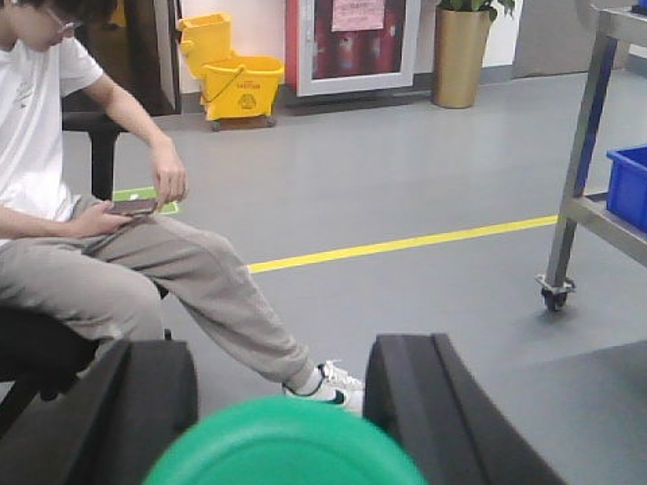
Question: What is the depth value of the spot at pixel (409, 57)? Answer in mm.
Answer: 3765

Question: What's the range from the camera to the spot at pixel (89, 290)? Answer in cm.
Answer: 119.2

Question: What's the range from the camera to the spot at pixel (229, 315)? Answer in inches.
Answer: 57.4

